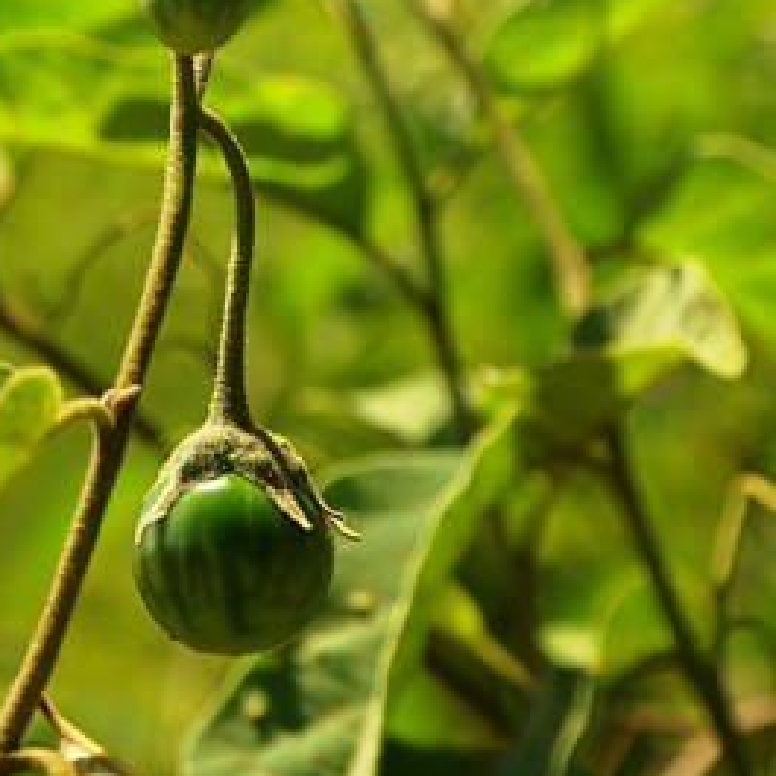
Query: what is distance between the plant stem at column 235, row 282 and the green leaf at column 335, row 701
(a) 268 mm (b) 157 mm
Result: (b) 157 mm
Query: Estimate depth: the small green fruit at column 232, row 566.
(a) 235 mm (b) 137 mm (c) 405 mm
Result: (c) 405 mm
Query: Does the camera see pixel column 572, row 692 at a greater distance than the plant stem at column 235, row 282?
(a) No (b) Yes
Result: (b) Yes
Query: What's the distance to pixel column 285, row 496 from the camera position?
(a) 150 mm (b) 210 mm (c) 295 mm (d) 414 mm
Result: (d) 414 mm
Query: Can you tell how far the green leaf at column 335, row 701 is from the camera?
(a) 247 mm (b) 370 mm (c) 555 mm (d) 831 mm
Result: (c) 555 mm
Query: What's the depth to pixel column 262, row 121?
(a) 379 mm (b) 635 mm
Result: (b) 635 mm
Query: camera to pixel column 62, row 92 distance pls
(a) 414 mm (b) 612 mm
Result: (b) 612 mm
